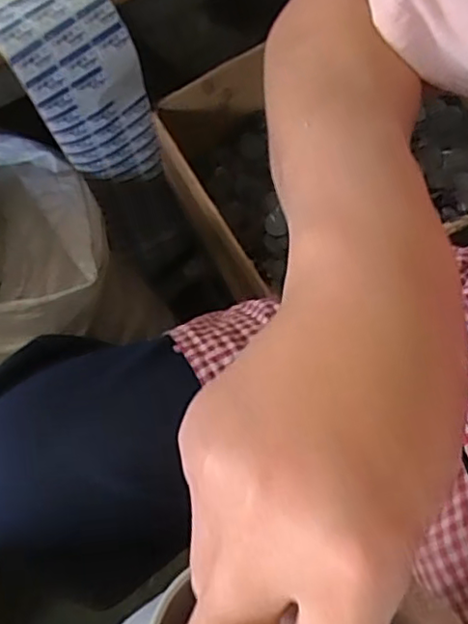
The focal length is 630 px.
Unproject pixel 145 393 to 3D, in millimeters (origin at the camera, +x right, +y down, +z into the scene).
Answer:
(-56, 51, 400)

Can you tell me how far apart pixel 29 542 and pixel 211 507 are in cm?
26.4

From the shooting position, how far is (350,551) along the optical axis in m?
0.145

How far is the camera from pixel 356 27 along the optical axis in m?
0.284

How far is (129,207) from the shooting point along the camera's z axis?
2.768 feet

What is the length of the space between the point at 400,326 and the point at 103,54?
1.538ft

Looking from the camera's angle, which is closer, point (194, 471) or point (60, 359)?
point (194, 471)

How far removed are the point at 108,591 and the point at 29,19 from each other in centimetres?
44.9

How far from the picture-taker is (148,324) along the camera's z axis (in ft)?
2.819

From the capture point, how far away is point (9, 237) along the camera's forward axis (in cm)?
72.8

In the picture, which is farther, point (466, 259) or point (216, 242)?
point (216, 242)

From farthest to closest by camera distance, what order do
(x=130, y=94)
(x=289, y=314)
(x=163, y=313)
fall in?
1. (x=163, y=313)
2. (x=130, y=94)
3. (x=289, y=314)

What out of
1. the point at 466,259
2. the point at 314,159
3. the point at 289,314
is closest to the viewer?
the point at 289,314

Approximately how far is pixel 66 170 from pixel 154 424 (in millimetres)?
395

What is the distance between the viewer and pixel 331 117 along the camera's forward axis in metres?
0.248

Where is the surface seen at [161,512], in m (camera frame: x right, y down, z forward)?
(-0.045, 0.124, 0.399)

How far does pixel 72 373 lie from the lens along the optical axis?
0.410 metres

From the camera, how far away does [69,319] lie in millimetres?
632

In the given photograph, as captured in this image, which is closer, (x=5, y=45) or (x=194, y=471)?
(x=194, y=471)

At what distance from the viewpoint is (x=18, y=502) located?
366 mm

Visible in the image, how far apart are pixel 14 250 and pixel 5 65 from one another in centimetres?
26.6

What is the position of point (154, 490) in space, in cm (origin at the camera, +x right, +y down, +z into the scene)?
(-4.8, 10.7, 38.6)

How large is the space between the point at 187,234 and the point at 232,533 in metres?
0.782
